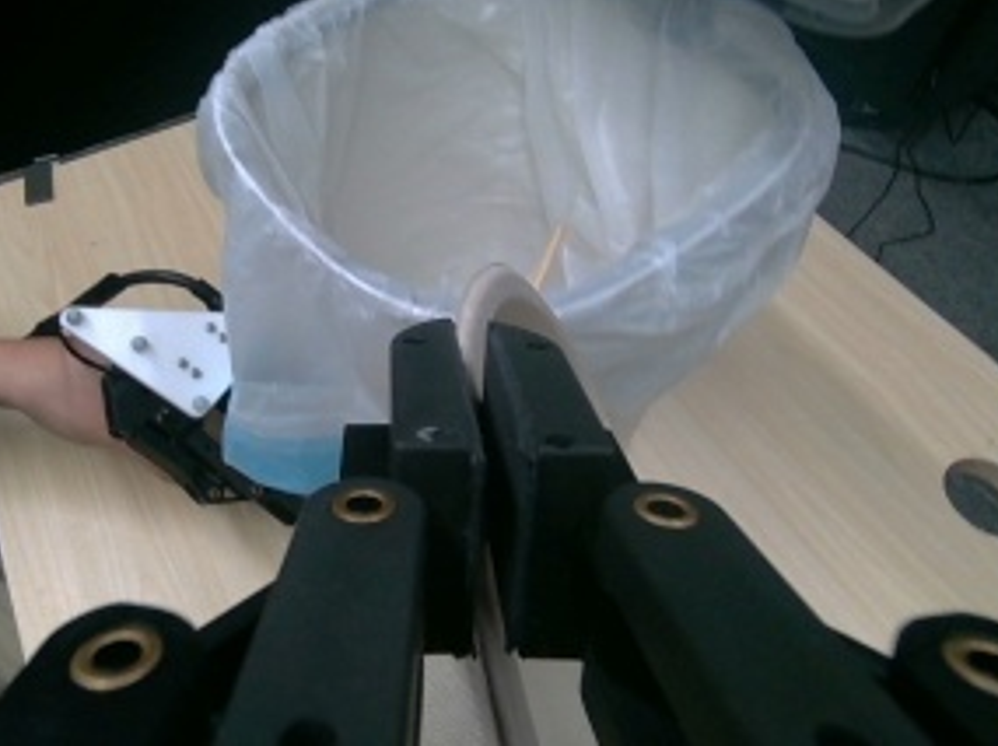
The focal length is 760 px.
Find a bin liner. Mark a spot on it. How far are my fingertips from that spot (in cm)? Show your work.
Where the fingertips would meet: at (451, 369), depth ≈ 11.2 cm
Bin liner: at (530, 99), depth ≈ 38.8 cm
Ahead = object depth - fingertip depth = 38.8 - 11.2 = 27.6 cm
Right of the fingertips ≈ 6.2 cm
Down from the fingertips ≈ -12.1 cm
Distance = sqrt(ahead^2 + right^2 + down^2) = sqrt(27.6^2 + 6.2^2 + (-12.1)^2) = 30.8 cm
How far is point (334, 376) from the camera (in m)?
0.272
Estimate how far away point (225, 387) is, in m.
0.334
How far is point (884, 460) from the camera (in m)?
0.450
